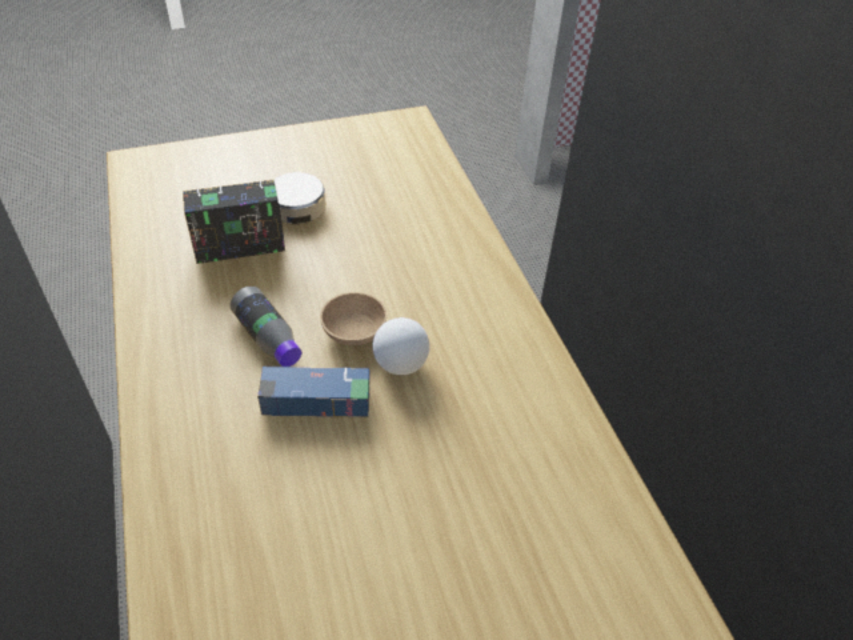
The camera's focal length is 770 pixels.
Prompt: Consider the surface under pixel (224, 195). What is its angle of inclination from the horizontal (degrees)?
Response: 0

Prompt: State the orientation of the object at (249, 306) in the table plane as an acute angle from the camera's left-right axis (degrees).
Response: 53

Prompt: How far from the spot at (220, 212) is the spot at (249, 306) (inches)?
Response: 5.7

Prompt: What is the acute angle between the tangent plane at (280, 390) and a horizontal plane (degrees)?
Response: 1

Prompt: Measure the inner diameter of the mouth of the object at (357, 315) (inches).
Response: 3.0

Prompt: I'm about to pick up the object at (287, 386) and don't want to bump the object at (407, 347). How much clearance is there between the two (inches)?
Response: 0.7

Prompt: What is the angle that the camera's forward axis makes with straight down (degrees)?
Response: 44

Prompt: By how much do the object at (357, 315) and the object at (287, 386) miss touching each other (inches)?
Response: 1.9

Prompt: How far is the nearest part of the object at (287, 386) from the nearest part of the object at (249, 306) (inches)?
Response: 0.7

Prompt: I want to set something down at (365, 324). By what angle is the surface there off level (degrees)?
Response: 1

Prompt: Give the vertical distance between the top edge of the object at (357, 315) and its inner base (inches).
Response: 0.9

